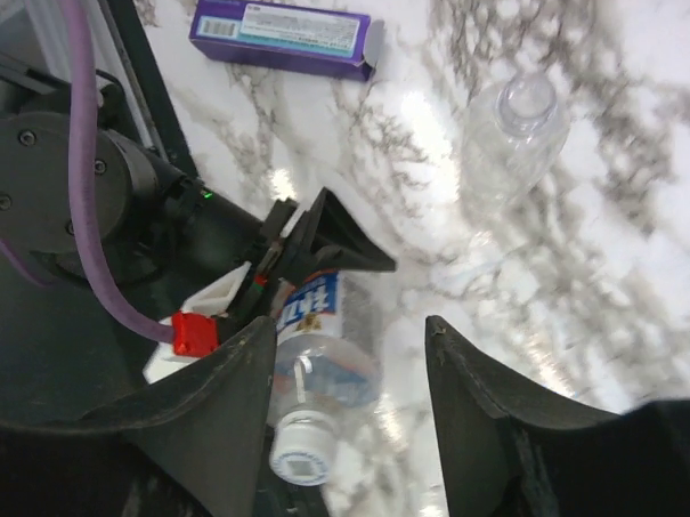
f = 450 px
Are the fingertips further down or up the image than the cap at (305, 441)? Up.
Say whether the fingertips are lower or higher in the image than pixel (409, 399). Higher.
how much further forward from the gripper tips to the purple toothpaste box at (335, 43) About 35.0 cm.
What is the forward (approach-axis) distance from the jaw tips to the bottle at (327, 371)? Approximately 2.4 cm.
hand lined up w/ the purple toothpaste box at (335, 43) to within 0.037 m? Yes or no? No
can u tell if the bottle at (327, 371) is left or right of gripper left
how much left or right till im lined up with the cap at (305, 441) 2.2 cm to the left.
